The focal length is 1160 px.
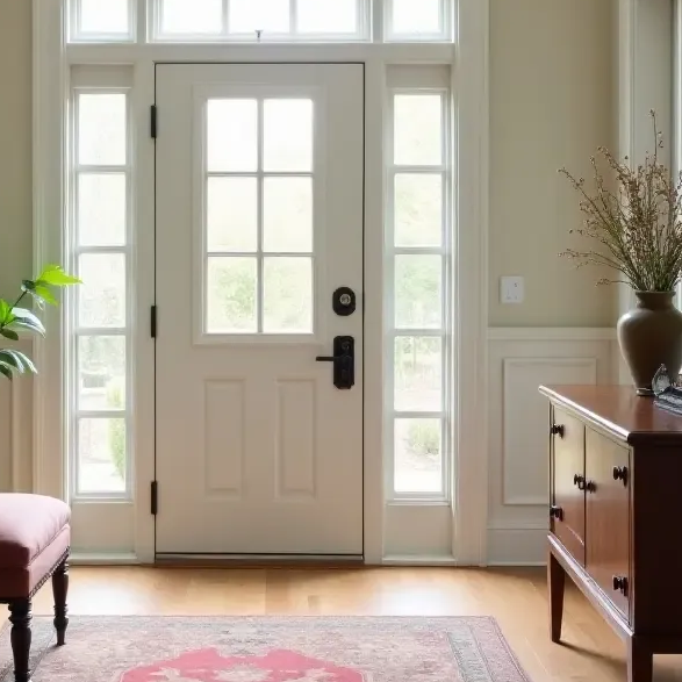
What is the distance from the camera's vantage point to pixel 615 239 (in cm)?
396

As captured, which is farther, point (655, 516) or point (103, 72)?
point (103, 72)

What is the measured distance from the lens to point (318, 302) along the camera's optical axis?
492 cm

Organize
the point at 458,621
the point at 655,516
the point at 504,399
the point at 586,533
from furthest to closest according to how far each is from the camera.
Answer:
the point at 504,399 → the point at 458,621 → the point at 586,533 → the point at 655,516

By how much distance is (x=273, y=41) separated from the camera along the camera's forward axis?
4.88 metres

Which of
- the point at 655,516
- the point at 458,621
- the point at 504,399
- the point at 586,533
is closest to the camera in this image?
the point at 655,516

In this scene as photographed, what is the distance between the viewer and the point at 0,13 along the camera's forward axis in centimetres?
475

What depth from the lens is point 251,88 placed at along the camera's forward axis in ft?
16.0

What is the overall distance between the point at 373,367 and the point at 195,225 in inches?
37.8

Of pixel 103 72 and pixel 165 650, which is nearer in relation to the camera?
pixel 165 650

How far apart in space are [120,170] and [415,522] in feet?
6.45

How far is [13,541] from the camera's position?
10.4 ft

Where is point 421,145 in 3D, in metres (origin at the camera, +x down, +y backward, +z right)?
(-0.84, -4.99, 0.34)

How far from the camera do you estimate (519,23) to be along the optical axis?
194 inches

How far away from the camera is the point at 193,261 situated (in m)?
4.88

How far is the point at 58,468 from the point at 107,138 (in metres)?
1.42

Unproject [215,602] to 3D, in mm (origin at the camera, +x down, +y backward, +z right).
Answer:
(980, -4392, -473)

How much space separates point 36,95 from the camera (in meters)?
4.76

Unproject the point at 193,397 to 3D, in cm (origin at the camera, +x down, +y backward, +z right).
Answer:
(24, -492, -63)

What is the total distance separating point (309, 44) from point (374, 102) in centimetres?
37

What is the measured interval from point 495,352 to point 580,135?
0.98 meters

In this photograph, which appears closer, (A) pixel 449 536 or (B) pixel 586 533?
(B) pixel 586 533

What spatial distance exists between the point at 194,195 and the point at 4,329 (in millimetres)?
999
